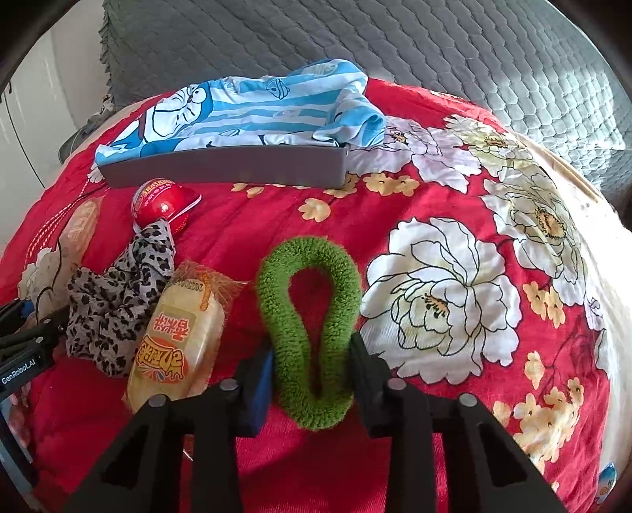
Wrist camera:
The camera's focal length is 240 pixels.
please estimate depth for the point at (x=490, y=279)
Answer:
The depth is 126 mm.
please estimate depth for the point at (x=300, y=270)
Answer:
The depth is 131 mm.
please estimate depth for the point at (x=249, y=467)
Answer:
The depth is 85 mm.
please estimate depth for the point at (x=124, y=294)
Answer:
The depth is 113 mm.
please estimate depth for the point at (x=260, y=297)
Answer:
The depth is 111 mm.
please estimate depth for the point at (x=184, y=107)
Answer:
The depth is 253 mm.
